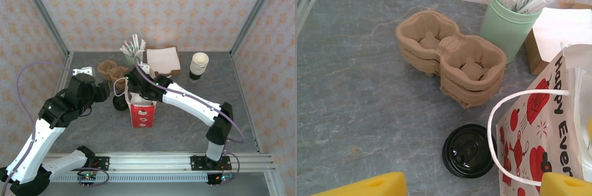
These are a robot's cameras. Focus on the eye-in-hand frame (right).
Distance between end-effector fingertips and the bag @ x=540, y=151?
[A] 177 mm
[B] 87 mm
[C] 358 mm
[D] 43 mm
[A] 177 mm
